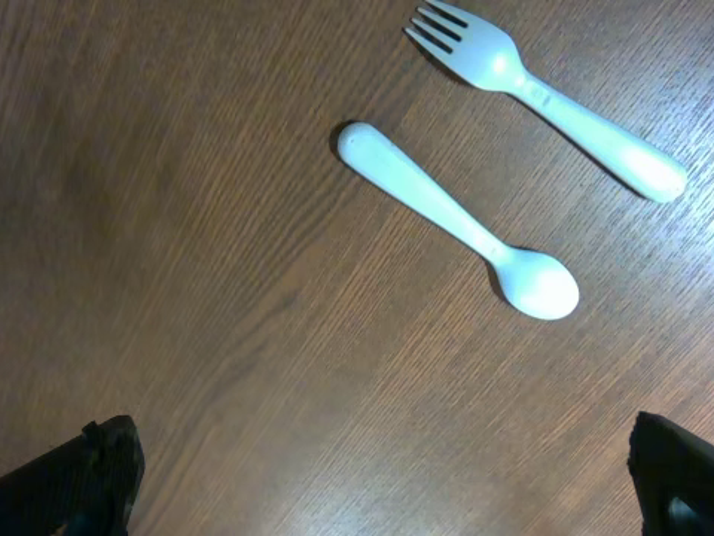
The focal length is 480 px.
Need to know how much deeper the point at x=327, y=462 is than the point at x=515, y=216. Use inches. ~2.4 inches
